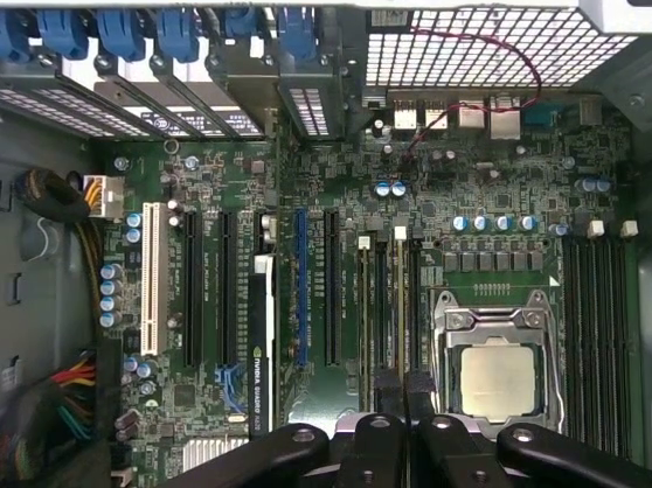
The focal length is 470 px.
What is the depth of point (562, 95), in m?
0.258
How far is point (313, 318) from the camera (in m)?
0.274
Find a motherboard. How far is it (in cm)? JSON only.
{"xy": [491, 178], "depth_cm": 27.8}
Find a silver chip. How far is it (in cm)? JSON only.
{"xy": [501, 378], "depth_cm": 26.8}
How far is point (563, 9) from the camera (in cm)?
13.6
